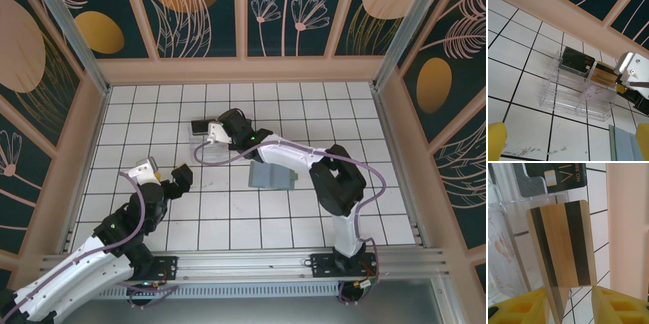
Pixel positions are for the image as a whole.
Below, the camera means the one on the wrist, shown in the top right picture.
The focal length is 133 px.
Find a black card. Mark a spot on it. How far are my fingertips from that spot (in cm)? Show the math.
Where the fingertips would meet: at (571, 129), depth ≈ 9.4 cm
Black card: at (575, 61), depth ≈ 31.6 cm
Forward = object depth − fingertip depth = 31.6 − 9.4 = 22.2 cm
Right of the fingertips ≈ 1.2 cm
Down from the fingertips ≈ -8.2 cm
Distance = √(forward² + right² + down²) = √(22.2² + 1.2² + (-8.2)²) = 23.7 cm
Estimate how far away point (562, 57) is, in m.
0.312
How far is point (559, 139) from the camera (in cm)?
29.0
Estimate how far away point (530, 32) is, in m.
0.463
